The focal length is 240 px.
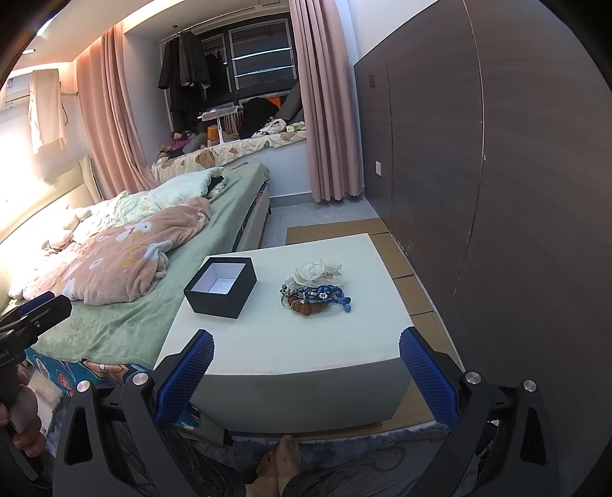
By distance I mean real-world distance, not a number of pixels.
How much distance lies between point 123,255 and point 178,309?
29.7cm

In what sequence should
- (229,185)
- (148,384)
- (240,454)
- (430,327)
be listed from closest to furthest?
1. (148,384)
2. (240,454)
3. (430,327)
4. (229,185)

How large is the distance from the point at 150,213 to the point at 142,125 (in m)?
1.627

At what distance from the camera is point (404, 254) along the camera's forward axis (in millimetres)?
1250

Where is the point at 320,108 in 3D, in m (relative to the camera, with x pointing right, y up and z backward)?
(0.110, 1.149, -1.499)

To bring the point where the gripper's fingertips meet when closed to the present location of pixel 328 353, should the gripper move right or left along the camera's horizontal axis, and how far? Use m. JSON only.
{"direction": "right", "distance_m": 0.032}

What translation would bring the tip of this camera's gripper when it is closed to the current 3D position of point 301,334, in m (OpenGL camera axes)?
(-0.008, -0.082, -0.241)

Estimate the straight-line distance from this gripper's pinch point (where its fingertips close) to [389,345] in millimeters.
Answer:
244

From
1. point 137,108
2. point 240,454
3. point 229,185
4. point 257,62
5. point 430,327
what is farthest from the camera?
point 257,62

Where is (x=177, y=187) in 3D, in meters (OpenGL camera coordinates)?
(-0.679, 0.394, -1.066)

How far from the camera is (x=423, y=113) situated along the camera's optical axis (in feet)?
2.384

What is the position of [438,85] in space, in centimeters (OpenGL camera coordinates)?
(46.5, 61.7, -54.8)

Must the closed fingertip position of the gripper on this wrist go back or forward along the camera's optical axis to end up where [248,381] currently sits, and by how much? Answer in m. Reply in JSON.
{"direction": "forward", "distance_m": 0.193}

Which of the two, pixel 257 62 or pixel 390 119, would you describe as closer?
pixel 390 119

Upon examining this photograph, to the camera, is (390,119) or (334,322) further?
(390,119)

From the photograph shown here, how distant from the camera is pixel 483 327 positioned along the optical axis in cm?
55.6

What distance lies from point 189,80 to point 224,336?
2.486 meters

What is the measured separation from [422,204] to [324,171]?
40.79 inches

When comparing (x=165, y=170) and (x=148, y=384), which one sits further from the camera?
(x=165, y=170)

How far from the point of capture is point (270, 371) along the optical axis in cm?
31.6

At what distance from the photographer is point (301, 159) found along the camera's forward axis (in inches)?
74.13

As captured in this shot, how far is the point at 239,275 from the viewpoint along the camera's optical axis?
17.10 inches

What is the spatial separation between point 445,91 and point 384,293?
0.718 metres

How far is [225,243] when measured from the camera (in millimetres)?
821

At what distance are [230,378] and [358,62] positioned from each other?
1992 mm

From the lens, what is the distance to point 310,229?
1.663 m

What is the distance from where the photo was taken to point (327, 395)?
355mm
